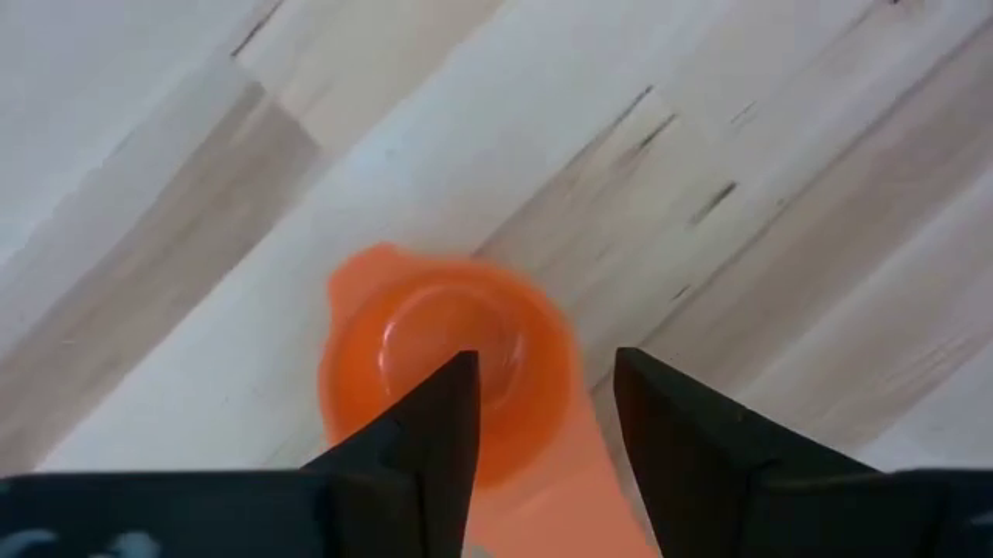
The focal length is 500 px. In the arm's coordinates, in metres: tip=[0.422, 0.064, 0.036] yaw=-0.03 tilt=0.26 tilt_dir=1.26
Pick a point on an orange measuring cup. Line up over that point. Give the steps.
Orange measuring cup: at (422, 307)
Where the gripper would land: (529, 340)
Gap right in the picture ≈ -0.029 m
Gap up in the picture ≈ 0.010 m
Picture right, in the arm's axes = (cos(yaw), sin(yaw)) = (cos(-0.03), sin(-0.03)) = (1.000, -0.030)
Picture up, in the arm's axes = (-sin(yaw), cos(yaw)) = (0.030, 1.000)
Move = gap right · picture right + gap up · picture up = -0.029 · (1.000, -0.030) + 0.010 · (0.030, 1.000) = (-0.029, 0.011) m
Target = tip + move = (0.422, 0.064) + (-0.029, 0.011) = (0.393, 0.075) m
Distance to move = √((-0.029)² + 0.011²) = 0.031 m
Lined up before moving (within 0.02 m)? 0.031 ≥ 0.02, so no
